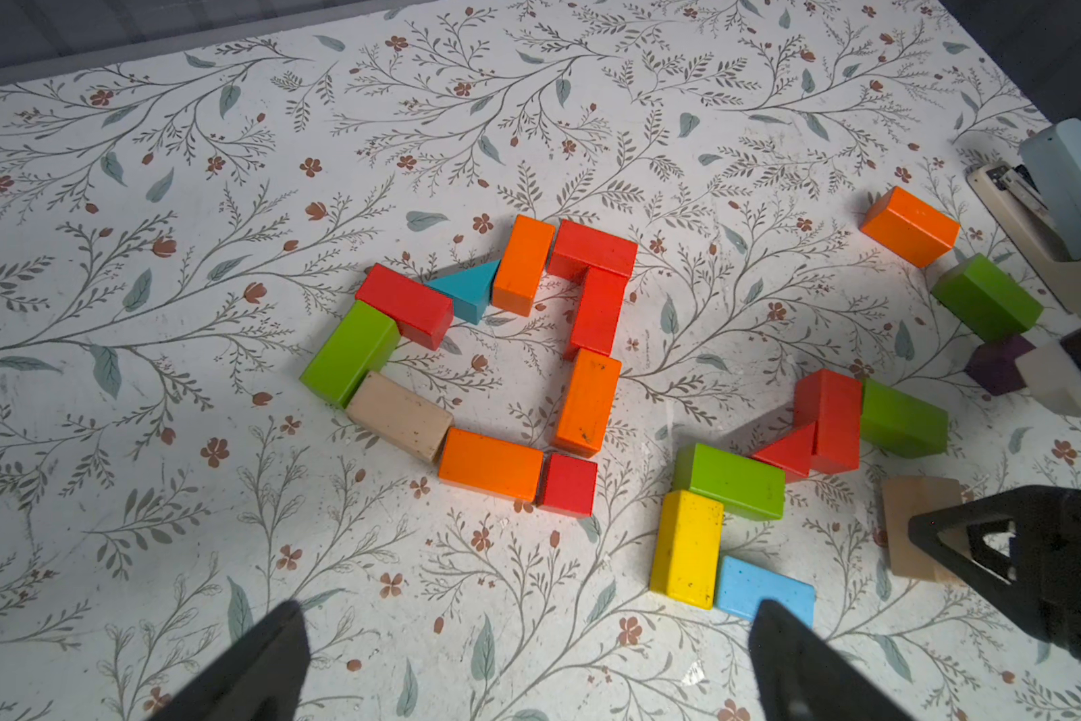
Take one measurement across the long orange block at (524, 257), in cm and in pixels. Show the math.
True size: about 6.5 cm
Edge pixels: (508, 310), (537, 220)
Apparent size = sqrt((537 - 508)^2 + (310 - 220)^2) = 95 px
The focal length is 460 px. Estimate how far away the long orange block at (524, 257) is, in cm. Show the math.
Depth = focal length * true size / apparent size = 460 * 6.5 / 95 = 31.5 cm
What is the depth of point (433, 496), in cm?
28.9
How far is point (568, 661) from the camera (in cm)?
26.7
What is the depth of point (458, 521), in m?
0.286
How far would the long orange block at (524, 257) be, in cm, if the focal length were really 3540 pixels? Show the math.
Depth = focal length * true size / apparent size = 3540 * 6.5 / 95 = 242.2 cm
